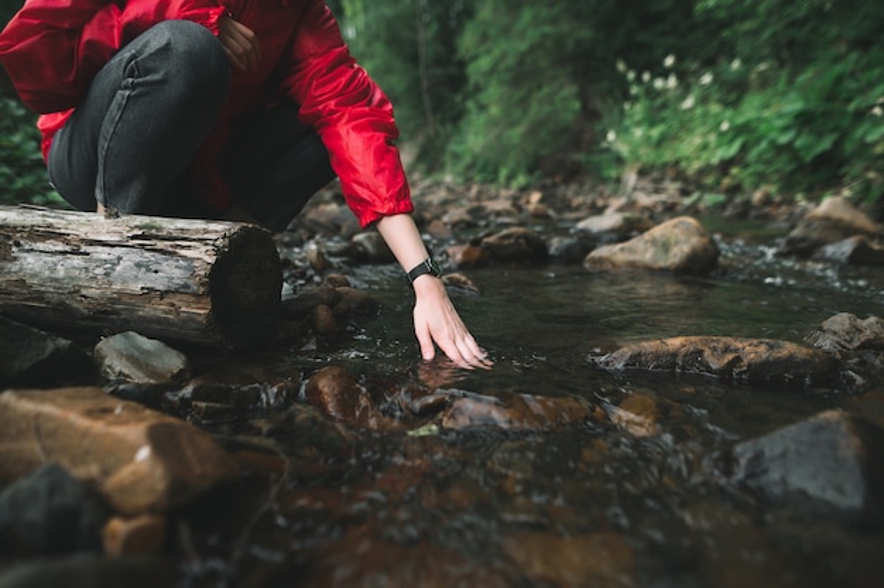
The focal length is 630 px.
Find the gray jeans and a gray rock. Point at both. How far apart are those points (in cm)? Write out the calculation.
Gray jeans: at (172, 129), depth ≈ 113.1 cm
Gray rock: at (661, 250), depth ≈ 197.4 cm
Offset across the image ≈ 117.9 cm
Depth offset = 197.4 − 113.1 = 84.3 cm
Total distance = √(offset across the image² + depth offset²) = √(117.9² + 84.3²) = 144.9 cm
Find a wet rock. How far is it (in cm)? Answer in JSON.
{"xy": [727, 359], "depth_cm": 104.1}
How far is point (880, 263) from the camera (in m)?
1.887
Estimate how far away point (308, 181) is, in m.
1.456
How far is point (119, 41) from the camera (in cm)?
110.3
